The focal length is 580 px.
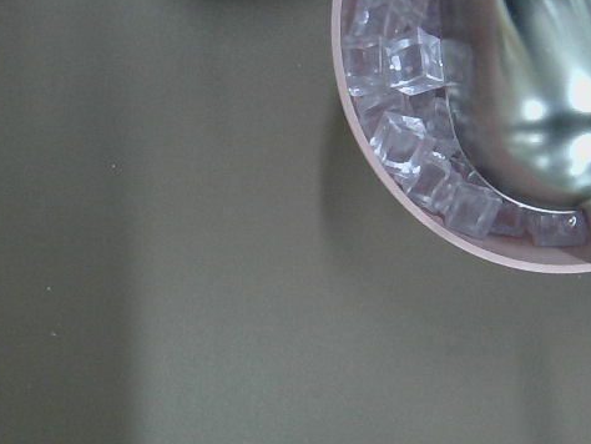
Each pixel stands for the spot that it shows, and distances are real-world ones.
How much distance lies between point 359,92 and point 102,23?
15.3 centimetres

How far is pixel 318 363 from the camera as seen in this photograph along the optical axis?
0.334m

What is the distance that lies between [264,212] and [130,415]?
0.446 feet

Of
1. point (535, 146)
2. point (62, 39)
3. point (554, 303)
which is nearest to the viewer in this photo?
point (535, 146)

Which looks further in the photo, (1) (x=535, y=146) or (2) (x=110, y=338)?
(2) (x=110, y=338)

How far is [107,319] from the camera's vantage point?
323 mm

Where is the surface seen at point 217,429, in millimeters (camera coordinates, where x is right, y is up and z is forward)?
(-44, -118, 331)

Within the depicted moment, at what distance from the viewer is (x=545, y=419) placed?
34.8cm

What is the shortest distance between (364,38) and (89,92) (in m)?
0.154

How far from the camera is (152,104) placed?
319 mm

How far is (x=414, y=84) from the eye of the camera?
0.270m

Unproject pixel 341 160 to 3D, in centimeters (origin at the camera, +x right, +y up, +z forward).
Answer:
(2.6, 3.5, 32.9)

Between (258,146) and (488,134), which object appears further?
(258,146)

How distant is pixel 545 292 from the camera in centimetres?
34.4

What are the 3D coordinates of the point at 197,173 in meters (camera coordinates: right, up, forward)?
(-0.055, 0.027, 0.323)

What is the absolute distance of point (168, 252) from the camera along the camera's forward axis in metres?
0.324

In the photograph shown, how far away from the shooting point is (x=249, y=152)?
0.324m

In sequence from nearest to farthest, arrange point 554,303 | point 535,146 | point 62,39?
1. point 535,146
2. point 62,39
3. point 554,303

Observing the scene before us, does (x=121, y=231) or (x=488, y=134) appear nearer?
(x=488, y=134)

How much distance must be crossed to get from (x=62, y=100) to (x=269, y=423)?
8.43 inches

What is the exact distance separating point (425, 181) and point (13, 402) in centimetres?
25.1

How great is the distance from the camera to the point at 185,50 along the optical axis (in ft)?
1.045

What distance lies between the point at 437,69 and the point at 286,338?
0.552 ft
